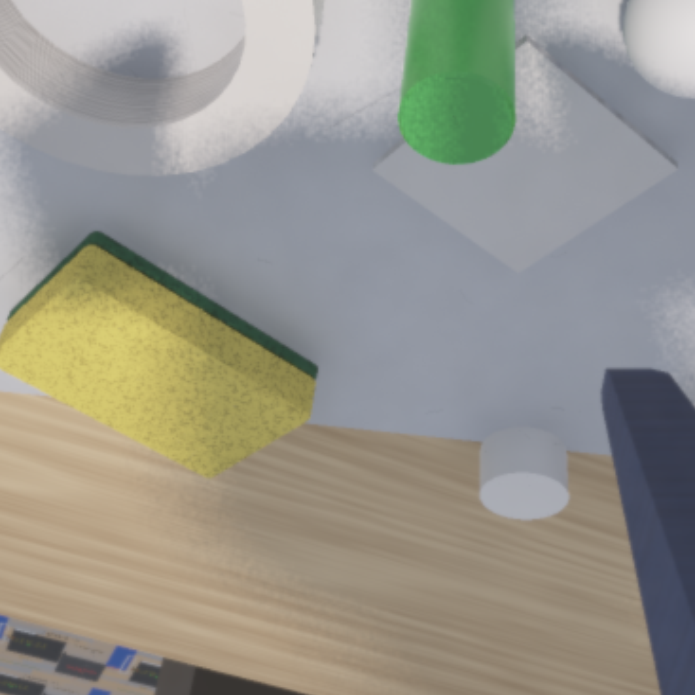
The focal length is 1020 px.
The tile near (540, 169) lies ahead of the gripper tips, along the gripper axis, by 0.181 metres.
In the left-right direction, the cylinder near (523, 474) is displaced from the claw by 0.077 metres to the right.
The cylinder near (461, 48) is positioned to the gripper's right.
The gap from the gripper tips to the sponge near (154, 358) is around 0.261 metres.
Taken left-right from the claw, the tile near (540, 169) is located 0.067 metres to the right.
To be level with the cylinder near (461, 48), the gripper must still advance 0.122 metres.
